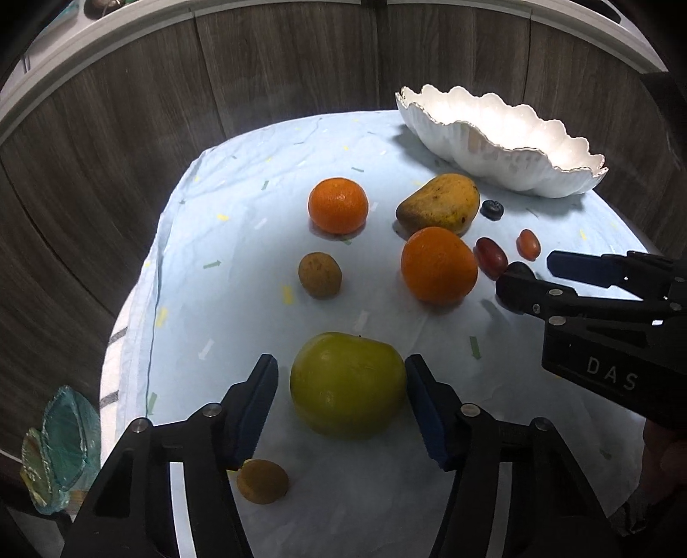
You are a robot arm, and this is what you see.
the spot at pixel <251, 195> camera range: 237 millimeters
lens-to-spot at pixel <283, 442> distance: 110 millimeters
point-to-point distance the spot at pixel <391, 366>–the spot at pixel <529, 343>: 101 millimeters
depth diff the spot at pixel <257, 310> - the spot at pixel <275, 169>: -110 millimeters
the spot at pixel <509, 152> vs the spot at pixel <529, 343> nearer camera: the spot at pixel <529, 343>
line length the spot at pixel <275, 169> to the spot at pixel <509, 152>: 238 millimeters
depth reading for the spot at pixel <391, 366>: 95 millimeters
